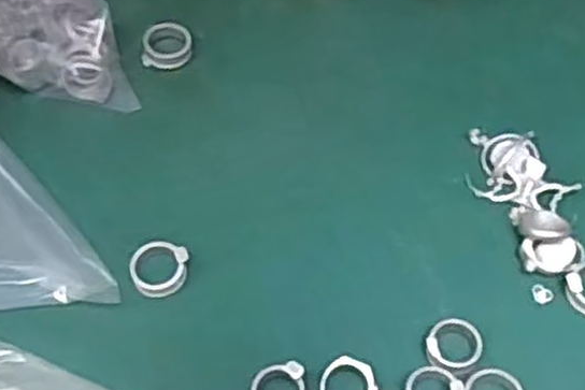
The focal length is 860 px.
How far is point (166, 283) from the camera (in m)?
0.386
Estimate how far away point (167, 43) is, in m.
0.451
